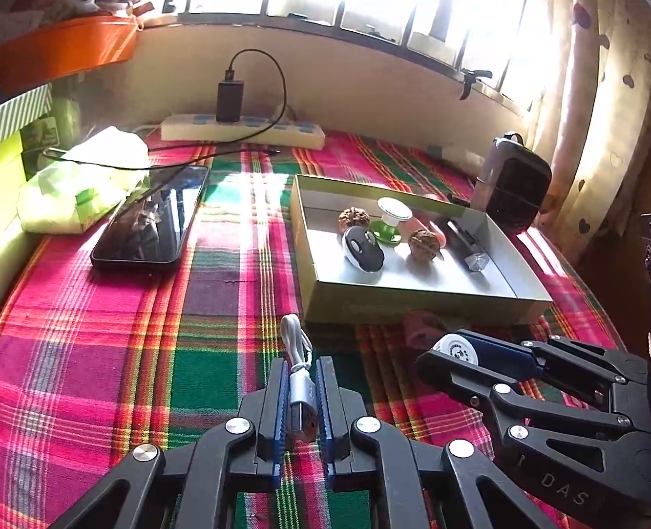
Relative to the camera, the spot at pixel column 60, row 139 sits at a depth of 27 cm.
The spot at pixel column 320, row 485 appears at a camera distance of 12 cm.
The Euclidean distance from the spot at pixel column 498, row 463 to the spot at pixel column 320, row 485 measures 8 cm.
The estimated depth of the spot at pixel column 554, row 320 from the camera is 27 cm.
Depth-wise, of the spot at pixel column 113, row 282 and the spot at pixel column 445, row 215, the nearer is the spot at pixel column 113, row 282.
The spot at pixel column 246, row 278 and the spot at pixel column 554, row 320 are 33 cm apart.
